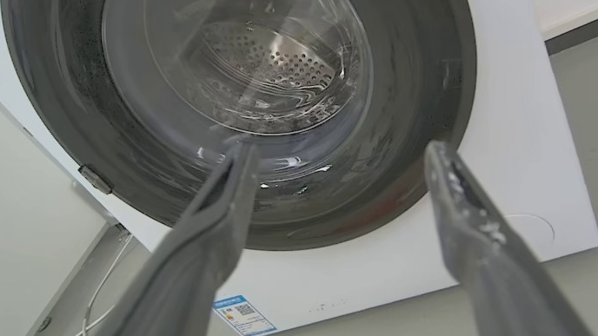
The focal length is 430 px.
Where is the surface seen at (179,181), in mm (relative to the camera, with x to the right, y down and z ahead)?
(-154, 17, 575)

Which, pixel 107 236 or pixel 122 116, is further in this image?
pixel 107 236

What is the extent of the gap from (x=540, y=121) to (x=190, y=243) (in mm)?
489

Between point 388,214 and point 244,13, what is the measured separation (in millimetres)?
291

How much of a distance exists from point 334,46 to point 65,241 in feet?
4.123

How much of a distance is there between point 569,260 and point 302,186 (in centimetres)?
42.5

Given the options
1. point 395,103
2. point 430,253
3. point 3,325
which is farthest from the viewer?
point 3,325

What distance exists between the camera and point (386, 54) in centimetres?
41.9

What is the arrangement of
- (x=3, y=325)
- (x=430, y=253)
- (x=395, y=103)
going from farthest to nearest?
(x=3, y=325), (x=430, y=253), (x=395, y=103)

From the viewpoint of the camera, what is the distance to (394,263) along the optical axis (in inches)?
25.72

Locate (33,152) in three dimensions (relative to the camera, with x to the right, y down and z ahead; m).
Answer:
(-0.817, -0.051, 1.382)

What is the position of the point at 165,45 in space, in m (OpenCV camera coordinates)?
(-0.159, -0.147, 0.517)

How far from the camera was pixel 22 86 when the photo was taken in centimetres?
51.4

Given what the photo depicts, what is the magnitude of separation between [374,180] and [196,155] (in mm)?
234

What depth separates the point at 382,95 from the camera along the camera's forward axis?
1.494 ft

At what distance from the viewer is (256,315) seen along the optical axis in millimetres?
780

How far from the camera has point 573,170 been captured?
50.5cm

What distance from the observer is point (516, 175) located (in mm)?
522

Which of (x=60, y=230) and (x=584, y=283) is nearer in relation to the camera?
(x=584, y=283)

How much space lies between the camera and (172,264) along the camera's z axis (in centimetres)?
8.4

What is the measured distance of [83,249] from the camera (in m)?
1.451

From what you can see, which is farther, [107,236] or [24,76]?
[107,236]

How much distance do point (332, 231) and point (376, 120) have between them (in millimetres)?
165
